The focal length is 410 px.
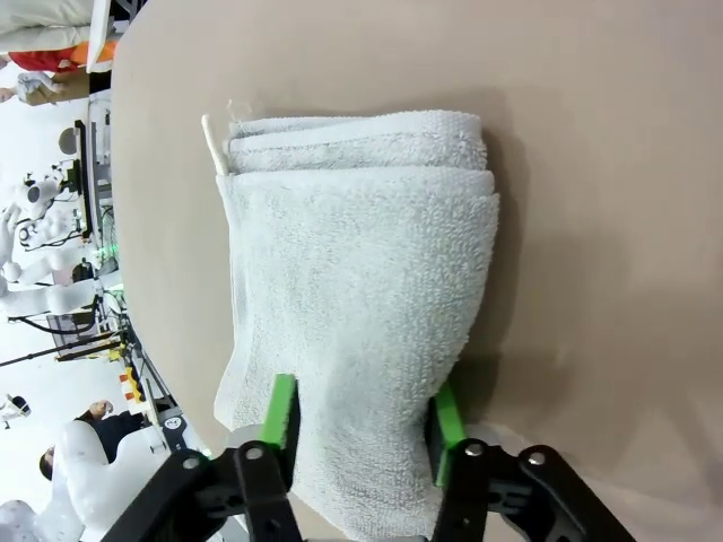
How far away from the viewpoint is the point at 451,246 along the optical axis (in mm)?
111

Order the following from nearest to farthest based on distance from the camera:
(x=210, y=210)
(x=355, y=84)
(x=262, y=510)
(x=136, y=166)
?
(x=262, y=510) < (x=355, y=84) < (x=210, y=210) < (x=136, y=166)

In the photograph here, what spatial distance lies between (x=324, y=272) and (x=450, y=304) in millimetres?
54

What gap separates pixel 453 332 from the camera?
120 millimetres

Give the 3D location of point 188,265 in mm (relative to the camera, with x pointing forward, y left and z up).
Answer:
(372, 170, 13)

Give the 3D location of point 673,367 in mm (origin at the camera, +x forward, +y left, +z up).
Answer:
(87, -85, -24)

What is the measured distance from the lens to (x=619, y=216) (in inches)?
3.68

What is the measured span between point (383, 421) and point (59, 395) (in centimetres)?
357.9

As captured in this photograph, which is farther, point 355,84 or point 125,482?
point 125,482

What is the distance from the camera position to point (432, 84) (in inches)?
5.09

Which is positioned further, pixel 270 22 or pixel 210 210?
pixel 210 210

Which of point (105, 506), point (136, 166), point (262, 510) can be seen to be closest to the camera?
point (262, 510)

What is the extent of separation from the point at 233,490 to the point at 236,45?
25.1 centimetres

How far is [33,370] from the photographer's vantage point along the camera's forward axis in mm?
2433

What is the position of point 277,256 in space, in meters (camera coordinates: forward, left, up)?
(0.176, 0.038, 0.010)

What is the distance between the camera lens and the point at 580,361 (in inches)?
4.33

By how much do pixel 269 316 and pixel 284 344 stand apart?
16 mm

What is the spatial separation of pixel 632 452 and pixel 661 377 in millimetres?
27

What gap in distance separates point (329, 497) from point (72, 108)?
4.297 m

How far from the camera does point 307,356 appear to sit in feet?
0.563

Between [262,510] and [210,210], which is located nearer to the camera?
[262,510]

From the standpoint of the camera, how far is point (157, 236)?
1.488ft

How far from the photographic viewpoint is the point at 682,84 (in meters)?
0.071
